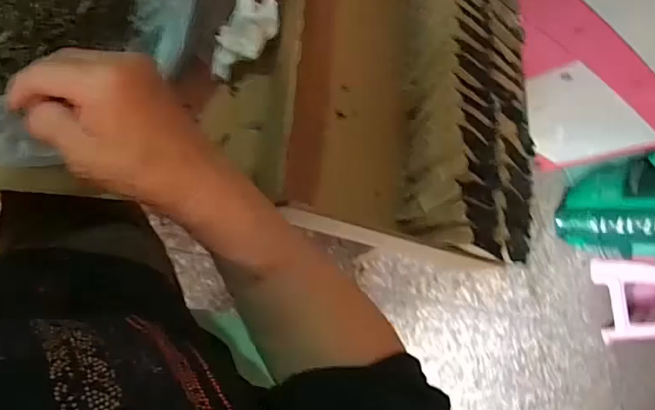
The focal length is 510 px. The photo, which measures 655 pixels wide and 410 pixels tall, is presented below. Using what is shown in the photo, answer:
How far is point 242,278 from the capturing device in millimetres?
293

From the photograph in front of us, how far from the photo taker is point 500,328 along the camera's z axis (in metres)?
1.394

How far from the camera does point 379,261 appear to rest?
1182 millimetres

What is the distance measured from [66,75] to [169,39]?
16.2cm

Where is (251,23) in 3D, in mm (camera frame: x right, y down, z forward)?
(-60, -161, 432)

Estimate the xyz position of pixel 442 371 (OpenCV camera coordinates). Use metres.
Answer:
(0.317, 0.412, 1.260)

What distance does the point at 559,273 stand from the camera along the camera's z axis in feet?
5.209

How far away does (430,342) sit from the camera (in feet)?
4.075

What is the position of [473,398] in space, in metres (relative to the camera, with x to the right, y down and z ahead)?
(0.434, 0.505, 1.308)

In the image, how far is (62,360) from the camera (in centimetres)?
17.9

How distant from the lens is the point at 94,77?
226mm

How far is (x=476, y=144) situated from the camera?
1.540 ft

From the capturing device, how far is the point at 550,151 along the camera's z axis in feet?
5.204
